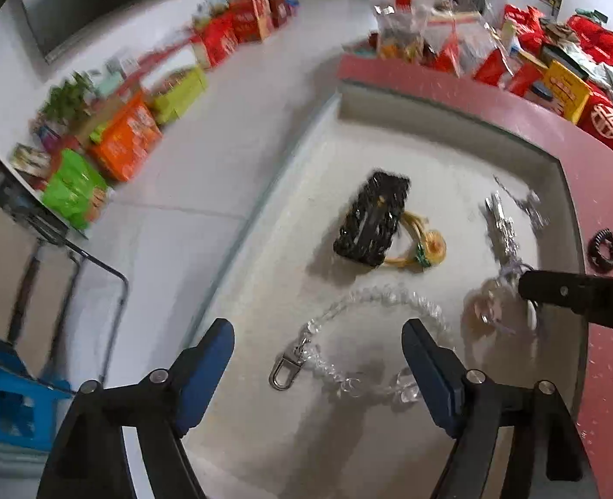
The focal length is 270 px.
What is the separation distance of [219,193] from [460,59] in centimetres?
89.4

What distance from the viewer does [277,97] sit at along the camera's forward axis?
1190mm

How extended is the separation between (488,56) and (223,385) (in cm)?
71.3

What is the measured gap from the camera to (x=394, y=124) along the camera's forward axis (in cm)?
19.9

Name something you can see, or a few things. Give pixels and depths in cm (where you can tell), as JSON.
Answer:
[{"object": "black barrette", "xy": [373, 219], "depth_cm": 14.5}, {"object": "crystal bead chain", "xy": [358, 345]}, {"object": "clear faceted bead chain", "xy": [383, 297]}, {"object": "shiny metal clasp", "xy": [283, 373], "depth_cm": 12.6}]

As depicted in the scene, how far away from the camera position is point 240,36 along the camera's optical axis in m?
1.623

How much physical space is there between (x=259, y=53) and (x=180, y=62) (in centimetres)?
58.9

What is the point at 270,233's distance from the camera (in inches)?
6.08

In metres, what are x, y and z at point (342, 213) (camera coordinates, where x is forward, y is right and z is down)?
(0.167, 0.023, -0.023)

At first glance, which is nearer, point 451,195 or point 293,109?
point 451,195

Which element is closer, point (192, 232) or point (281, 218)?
point (281, 218)

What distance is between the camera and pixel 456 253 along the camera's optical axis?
147mm

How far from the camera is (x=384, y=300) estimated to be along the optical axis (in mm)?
139

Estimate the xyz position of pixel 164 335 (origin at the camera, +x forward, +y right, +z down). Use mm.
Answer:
(695, -429, 256)

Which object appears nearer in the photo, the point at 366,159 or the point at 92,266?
the point at 366,159

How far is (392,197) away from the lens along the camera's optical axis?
0.513 ft

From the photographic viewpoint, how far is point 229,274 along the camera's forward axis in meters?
0.124

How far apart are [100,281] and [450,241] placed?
1.111 meters
